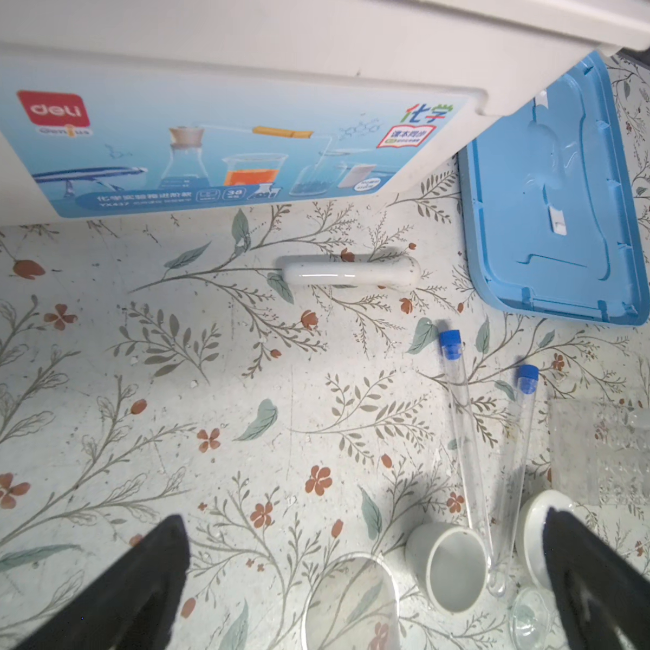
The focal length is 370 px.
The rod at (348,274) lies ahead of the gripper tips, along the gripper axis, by 170 millimetres.
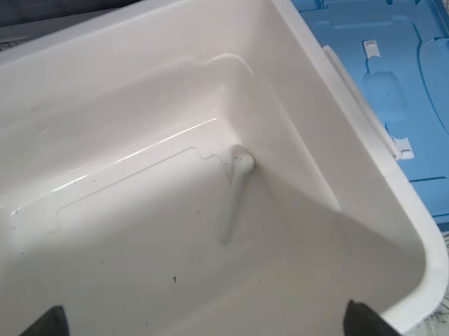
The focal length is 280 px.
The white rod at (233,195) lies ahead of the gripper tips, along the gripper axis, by 213 millimetres.
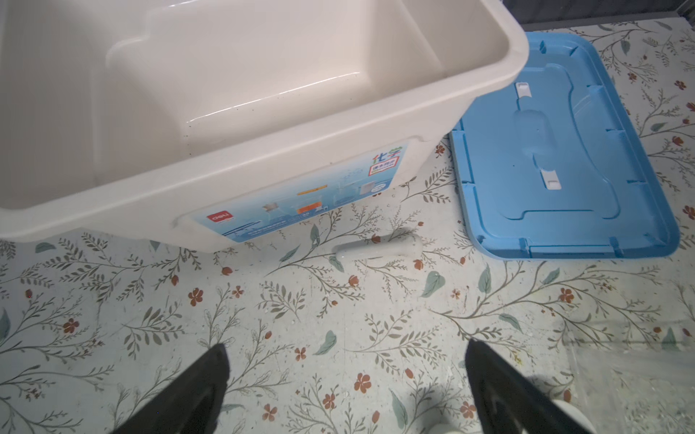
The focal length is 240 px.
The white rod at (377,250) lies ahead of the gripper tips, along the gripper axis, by 164 millimetres.
